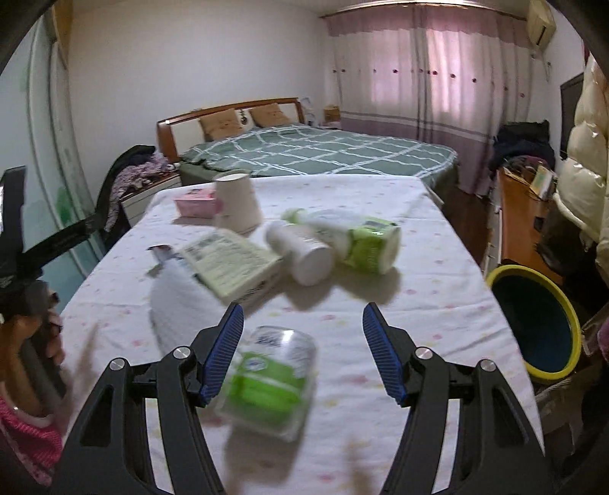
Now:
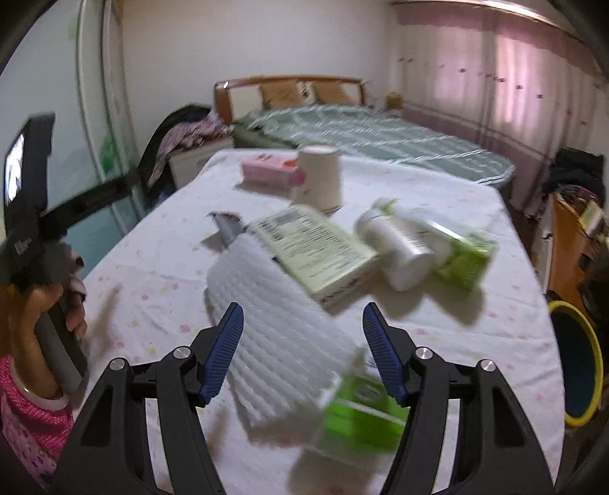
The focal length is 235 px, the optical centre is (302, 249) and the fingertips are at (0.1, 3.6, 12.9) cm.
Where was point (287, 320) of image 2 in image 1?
[202, 320]
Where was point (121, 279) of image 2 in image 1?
[86, 314]
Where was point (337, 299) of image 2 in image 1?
[250, 300]
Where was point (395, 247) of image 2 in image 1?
[292, 248]
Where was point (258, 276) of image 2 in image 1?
[180, 290]
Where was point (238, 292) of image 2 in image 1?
[170, 306]
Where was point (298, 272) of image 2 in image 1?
[212, 283]
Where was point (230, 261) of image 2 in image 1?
[163, 283]
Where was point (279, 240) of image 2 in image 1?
[200, 260]
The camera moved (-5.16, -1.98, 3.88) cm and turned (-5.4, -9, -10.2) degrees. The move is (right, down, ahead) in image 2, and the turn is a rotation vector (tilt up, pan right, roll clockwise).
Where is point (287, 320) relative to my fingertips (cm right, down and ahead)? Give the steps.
Same point in image 1: (202, 320)
Lens distortion: too large to triangulate
Depth by eye ≈ 14.1 cm
Right of the camera = (x − centre x) × depth ÷ focal length = (287 − 302) × 14.1 ÷ 235 = -0.9 cm
Down from the camera = (y − centre y) × depth ÷ focal length = (320 − 249) × 14.1 ÷ 235 = 4.3 cm
From the fingertips = (right, down, depth) − fingertips = (-0.9, 4.3, 14.1) − (0.1, 3.6, 12.9) = (-1.0, 0.7, 1.2) cm
Is that point where the fingertips would close? maybe
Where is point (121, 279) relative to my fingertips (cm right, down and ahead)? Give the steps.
Same point in image 1: (86, 314)
Lens distortion: too large to triangulate
Depth by eye ≈ 22.1 cm
Right of the camera ≈ -22.0 cm
Down from the camera ≈ 3.7 cm
From the fingertips = (right, down, depth) − fingertips = (-22.0, 3.7, 22.1) − (0.1, 3.6, 12.9) = (-22.1, 0.1, 9.2) cm
Is that point where the fingertips would close? no
